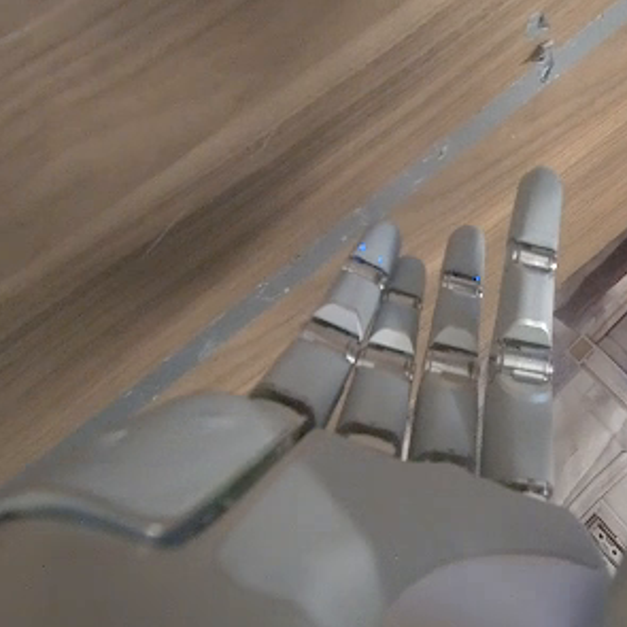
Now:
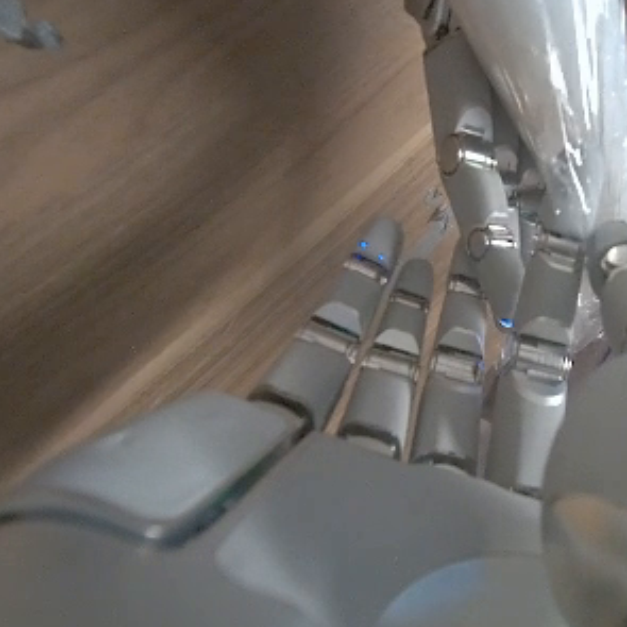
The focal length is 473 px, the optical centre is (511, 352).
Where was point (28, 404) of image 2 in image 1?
[38, 184]
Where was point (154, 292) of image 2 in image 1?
[171, 78]
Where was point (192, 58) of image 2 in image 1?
out of view
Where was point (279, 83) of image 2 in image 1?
out of view
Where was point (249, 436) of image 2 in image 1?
on the gripper
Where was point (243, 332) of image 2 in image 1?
[285, 155]
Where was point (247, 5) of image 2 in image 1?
out of view
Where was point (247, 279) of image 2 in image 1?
[288, 87]
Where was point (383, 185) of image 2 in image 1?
out of view
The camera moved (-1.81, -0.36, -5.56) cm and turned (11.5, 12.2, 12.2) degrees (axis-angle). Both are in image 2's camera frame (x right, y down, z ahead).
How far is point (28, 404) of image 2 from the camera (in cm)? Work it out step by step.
In image 1: (38, 184)
Lens distortion: small, but non-square pixels can throw off triangulation
Depth by eye ≈ 19.8 cm
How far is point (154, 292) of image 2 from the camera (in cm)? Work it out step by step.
In image 1: (171, 78)
Lens distortion: small, but non-square pixels can throw off triangulation
Depth by eye ≈ 21.9 cm
